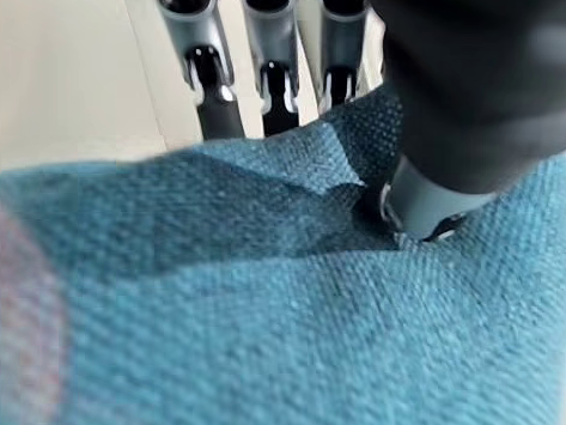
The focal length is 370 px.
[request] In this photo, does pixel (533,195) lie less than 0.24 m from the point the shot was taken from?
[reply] Yes
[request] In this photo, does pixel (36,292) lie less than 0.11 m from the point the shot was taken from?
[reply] Yes
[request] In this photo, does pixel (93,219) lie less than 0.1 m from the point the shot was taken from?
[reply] Yes
